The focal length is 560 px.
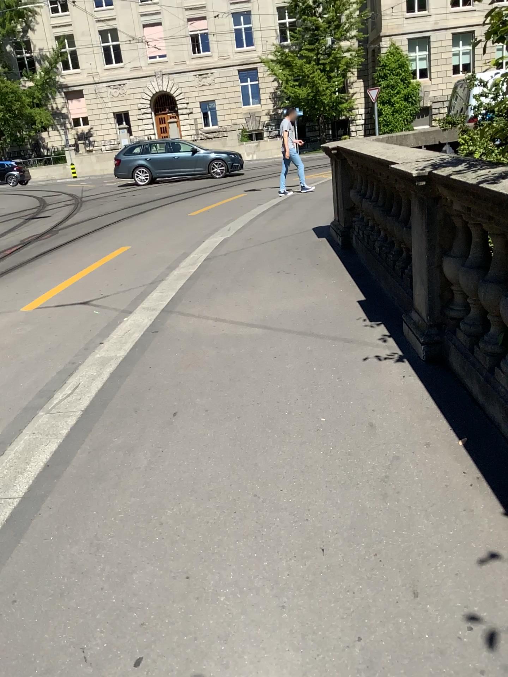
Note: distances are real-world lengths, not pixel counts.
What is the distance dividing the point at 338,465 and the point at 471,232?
1.36 metres

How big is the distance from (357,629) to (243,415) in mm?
1397

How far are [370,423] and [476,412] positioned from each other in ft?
1.59

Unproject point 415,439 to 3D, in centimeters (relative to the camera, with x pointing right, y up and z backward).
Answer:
(71, -45, -248)

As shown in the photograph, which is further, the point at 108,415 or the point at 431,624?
the point at 108,415

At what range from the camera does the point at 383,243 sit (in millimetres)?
4781

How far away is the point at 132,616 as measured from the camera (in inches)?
70.3

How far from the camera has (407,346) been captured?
3.31 meters

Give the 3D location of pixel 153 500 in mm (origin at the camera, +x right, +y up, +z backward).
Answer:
(-421, -678, -2338)

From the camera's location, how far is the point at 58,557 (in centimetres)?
209

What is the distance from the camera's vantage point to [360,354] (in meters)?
3.45

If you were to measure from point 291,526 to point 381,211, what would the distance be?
325 centimetres

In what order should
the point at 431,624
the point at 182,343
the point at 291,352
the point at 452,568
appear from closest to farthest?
the point at 431,624 < the point at 452,568 < the point at 291,352 < the point at 182,343

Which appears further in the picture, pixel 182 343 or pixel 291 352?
pixel 182 343

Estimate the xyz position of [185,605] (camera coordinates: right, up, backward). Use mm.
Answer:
(-222, -857, -1794)

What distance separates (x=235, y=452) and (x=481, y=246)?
1567 mm

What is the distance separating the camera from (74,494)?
2455 millimetres

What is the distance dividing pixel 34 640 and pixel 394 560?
1168 mm

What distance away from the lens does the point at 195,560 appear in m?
1.97

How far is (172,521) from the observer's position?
219cm

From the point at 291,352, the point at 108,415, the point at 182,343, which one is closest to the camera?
the point at 108,415

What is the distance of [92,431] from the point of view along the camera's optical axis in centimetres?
293
